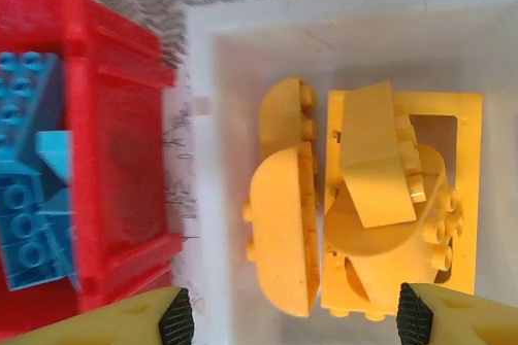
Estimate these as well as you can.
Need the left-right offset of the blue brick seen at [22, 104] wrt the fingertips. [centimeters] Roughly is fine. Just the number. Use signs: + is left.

14

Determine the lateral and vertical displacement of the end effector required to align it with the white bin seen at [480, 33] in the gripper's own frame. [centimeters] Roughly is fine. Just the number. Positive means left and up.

-7, 5

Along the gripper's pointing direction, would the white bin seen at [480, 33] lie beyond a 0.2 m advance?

No

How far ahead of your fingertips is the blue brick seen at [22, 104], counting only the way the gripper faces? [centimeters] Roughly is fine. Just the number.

13

